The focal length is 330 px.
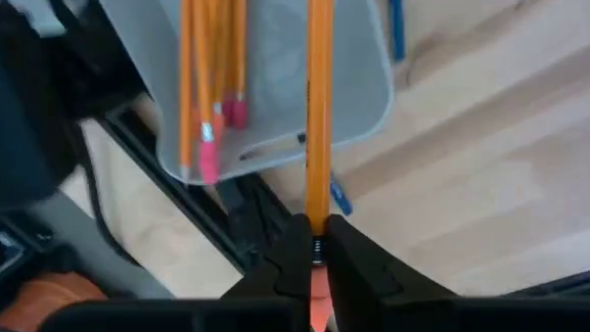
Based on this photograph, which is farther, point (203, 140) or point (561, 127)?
point (561, 127)

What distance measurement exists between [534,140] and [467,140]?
0.05 m

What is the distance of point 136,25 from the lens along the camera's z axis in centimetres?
21.0

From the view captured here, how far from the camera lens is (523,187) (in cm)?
26.4

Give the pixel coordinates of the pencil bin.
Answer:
(352, 90)

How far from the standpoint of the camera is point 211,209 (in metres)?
0.30

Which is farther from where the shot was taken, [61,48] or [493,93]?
[493,93]

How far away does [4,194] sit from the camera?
0.13m

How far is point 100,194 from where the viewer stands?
0.31 m

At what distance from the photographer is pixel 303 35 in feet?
0.74

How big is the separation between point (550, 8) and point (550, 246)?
0.20 metres

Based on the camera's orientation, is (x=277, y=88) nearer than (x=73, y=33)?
No

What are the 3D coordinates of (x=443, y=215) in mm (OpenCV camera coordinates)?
(127, 42, 284)

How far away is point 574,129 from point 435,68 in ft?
0.37

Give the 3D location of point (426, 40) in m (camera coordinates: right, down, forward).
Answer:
(0.087, -0.082, 0.220)

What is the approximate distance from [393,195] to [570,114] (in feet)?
0.44

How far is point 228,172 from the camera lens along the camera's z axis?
0.20 metres

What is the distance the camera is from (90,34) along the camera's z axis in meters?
0.19
